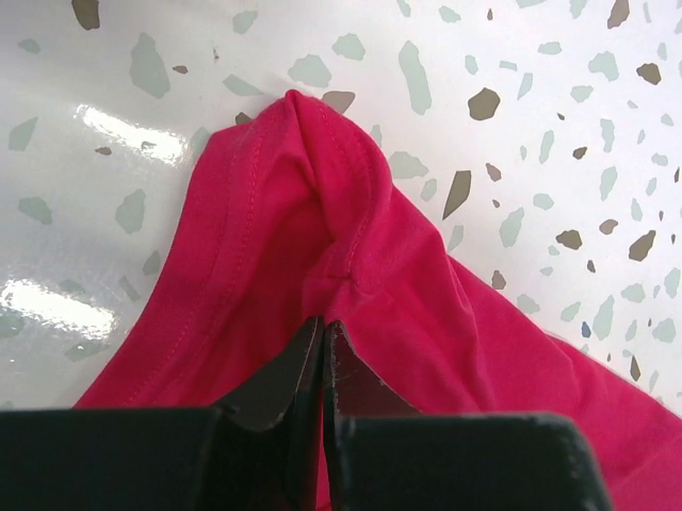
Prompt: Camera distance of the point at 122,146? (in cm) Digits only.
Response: 15.3

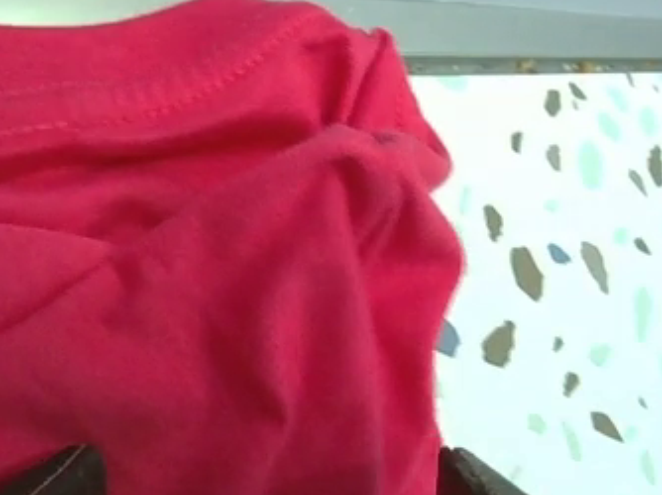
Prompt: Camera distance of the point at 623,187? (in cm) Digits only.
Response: 31.0

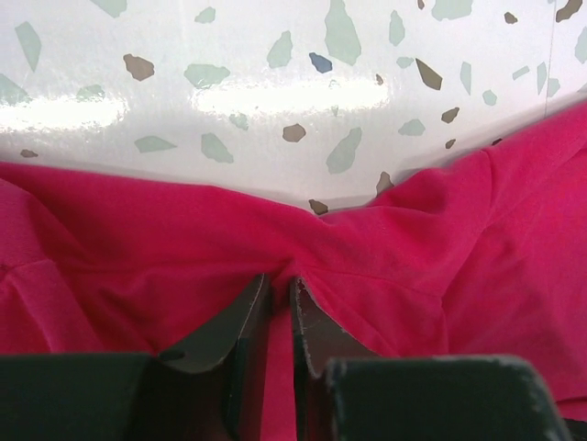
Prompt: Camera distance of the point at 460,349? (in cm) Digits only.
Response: 20.0

